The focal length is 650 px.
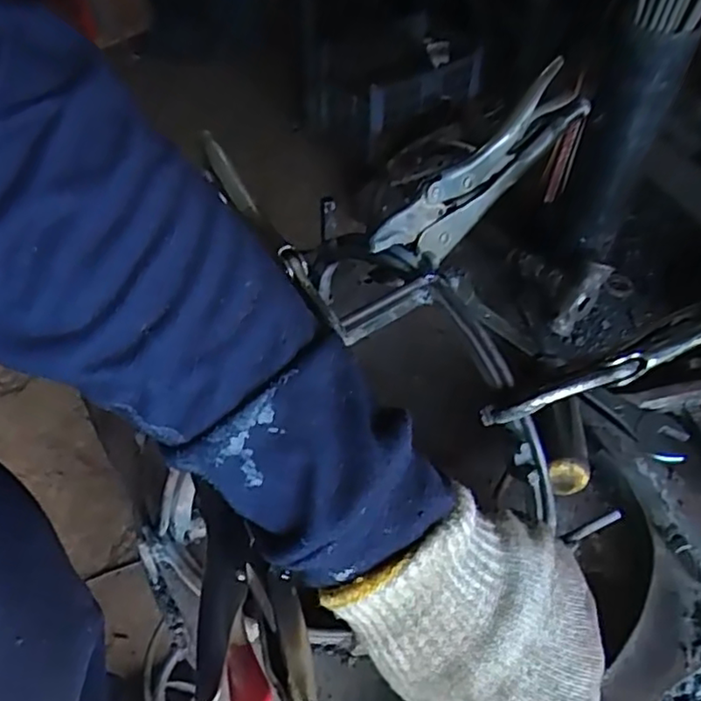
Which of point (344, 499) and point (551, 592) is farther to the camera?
point (551, 592)

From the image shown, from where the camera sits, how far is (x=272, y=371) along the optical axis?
227mm

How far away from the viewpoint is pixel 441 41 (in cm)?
217.8

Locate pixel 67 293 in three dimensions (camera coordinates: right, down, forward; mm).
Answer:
(-95, -19, 219)

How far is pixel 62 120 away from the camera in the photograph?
0.673 feet

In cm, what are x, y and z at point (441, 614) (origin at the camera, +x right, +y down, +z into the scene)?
(3.3, 9.6, 23.6)

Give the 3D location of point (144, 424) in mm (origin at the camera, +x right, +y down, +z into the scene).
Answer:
(-76, 27, 241)

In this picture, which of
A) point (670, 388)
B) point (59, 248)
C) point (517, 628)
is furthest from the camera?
point (670, 388)

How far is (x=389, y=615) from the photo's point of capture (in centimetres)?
23.5

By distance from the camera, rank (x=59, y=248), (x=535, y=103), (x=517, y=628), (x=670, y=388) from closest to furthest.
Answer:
1. (x=59, y=248)
2. (x=517, y=628)
3. (x=535, y=103)
4. (x=670, y=388)

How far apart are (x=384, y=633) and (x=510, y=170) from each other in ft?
0.940

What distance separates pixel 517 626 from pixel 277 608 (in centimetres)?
8.8

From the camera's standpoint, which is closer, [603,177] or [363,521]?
[363,521]

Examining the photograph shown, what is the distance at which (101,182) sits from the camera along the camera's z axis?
213 millimetres

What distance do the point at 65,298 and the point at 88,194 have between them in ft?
0.117

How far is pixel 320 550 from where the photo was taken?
225 millimetres

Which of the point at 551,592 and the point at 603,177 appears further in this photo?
the point at 603,177

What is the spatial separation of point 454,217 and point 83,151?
0.770ft

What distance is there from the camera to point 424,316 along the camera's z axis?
49.1 centimetres

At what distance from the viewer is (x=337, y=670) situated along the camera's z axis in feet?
1.088

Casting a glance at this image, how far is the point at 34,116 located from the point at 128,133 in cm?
2.8

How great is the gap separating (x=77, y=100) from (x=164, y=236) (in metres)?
0.050

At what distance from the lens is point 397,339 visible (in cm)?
48.7
